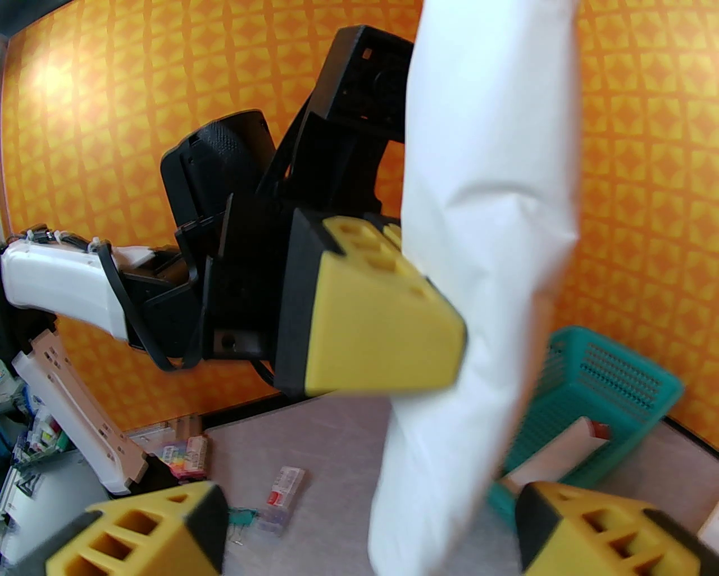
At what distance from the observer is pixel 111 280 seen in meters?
0.203

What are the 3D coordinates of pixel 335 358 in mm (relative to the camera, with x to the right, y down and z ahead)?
(-6, 12, 88)

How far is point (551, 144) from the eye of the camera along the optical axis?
6.1 cm

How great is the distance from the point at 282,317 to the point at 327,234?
30 mm

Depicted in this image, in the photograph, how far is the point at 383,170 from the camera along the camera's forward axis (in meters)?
0.671

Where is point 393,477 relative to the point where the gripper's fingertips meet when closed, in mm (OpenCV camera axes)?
(6, -1, 9)

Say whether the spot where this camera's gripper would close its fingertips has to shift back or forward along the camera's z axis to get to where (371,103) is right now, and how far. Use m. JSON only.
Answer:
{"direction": "forward", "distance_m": 0.035}

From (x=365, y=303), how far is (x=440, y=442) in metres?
0.037

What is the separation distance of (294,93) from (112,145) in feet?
1.088

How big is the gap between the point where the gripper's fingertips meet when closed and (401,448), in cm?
1.5

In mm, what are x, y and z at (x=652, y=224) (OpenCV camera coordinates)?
(450, -132, 438)

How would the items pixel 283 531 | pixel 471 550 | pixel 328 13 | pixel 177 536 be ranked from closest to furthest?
pixel 177 536 < pixel 471 550 < pixel 283 531 < pixel 328 13

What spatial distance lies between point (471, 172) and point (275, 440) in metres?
0.609

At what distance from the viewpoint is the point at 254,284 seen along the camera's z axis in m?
0.135

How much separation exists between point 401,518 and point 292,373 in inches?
2.04

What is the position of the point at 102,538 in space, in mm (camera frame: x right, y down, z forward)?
(-55, 48, 52)

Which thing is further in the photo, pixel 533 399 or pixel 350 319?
pixel 533 399

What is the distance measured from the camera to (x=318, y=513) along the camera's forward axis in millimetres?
449

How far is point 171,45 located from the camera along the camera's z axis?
445mm

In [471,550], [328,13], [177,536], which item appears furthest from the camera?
[328,13]

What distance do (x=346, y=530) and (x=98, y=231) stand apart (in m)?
0.609

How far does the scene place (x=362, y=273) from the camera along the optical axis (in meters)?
0.084

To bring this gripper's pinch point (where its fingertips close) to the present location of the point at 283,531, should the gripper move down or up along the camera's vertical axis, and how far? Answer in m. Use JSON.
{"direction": "down", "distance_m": 0.244}

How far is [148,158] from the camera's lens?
0.509 meters

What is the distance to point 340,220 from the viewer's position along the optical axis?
0.374 ft

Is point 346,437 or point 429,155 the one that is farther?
point 346,437
